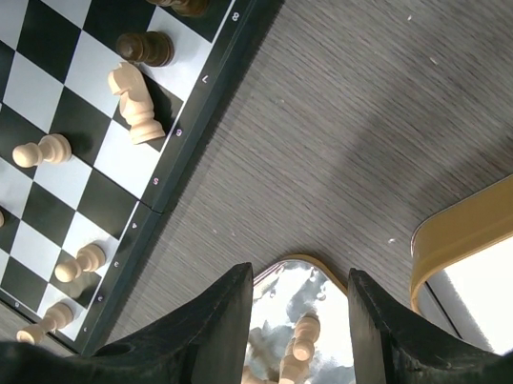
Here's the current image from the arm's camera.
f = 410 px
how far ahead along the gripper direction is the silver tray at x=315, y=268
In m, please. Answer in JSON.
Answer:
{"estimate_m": 0.052}
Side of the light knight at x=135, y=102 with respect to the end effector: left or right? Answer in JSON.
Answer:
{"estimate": "left"}
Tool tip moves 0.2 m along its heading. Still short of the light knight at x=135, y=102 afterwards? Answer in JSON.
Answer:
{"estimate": false}
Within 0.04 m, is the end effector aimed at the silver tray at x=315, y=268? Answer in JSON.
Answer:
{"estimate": false}
